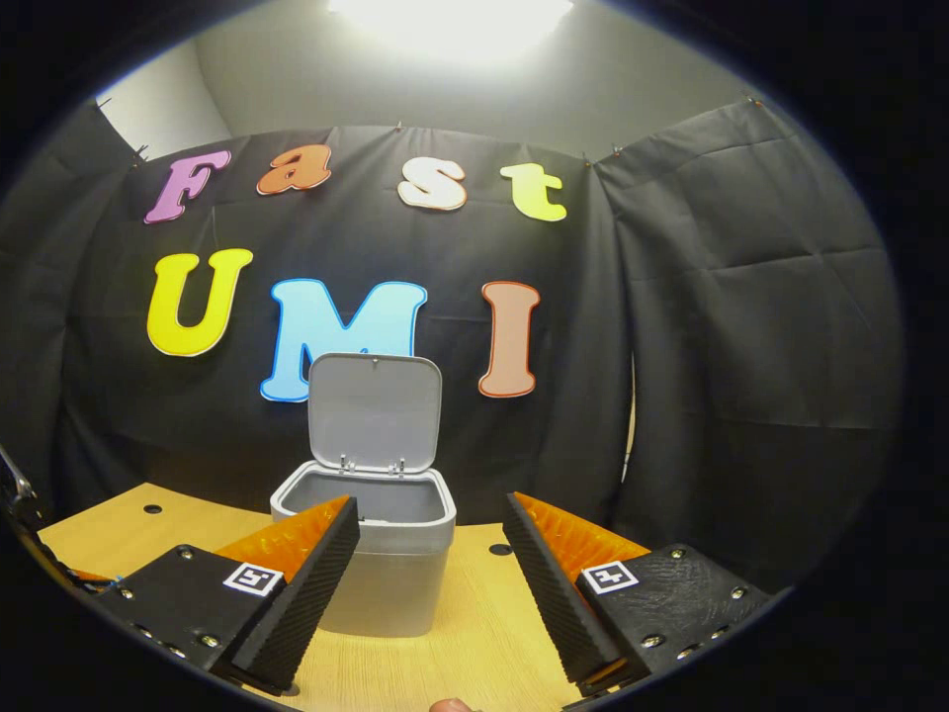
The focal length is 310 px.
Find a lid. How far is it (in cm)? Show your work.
Location: (373, 392)
Opposite edges: (308, 408), (438, 417)
Size in the image = √((438 − 308)² + (417 − 408)²) = 130 px
Actual size ≈ 20.2 cm
Depth = focal length × actual size ÷ size in the image = 310 × 20.2 ÷ 130 = 48.2 cm
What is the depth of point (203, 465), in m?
0.624
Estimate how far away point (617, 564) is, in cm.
6.6
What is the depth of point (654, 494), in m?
0.599
